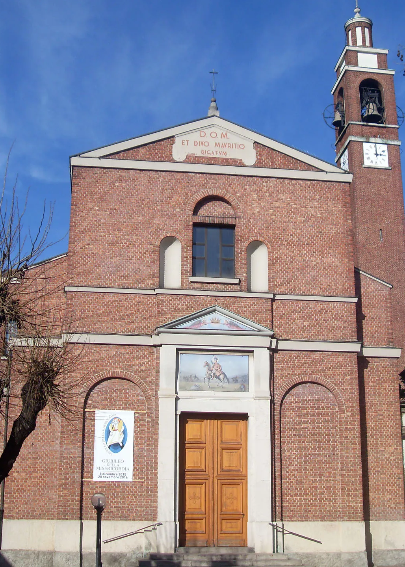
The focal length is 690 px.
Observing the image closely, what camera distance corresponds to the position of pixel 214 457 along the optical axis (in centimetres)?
1725

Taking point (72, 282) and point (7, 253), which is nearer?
point (7, 253)

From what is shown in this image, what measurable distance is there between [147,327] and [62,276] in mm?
2682

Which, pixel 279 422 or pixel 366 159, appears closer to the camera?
pixel 279 422

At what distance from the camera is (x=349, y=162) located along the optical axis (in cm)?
3543

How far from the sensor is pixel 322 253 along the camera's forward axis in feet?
61.9

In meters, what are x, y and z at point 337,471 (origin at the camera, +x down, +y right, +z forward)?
(4.74, 3.39, 17.27)

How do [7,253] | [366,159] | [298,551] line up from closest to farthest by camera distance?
1. [7,253]
2. [298,551]
3. [366,159]

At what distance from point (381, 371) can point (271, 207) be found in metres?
5.41

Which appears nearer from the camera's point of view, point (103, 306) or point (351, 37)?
point (103, 306)

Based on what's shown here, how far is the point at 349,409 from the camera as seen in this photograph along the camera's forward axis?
17.7m

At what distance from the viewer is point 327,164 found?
19.4m

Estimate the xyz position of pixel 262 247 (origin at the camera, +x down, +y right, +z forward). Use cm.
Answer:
(-99, 166, 1885)

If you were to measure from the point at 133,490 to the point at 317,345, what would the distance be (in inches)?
233

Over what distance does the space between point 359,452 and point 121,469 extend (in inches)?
237

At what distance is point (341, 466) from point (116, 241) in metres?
8.18

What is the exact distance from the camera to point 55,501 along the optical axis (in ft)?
54.7

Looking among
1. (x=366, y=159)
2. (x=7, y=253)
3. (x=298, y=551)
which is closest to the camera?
(x=7, y=253)

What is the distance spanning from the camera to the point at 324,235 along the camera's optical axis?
19.0 metres

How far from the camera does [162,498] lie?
16.4 metres

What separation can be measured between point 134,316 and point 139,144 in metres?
4.83

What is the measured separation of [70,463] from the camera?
1659cm

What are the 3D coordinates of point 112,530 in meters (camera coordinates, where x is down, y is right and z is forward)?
(5.85, -2.15, 16.30)
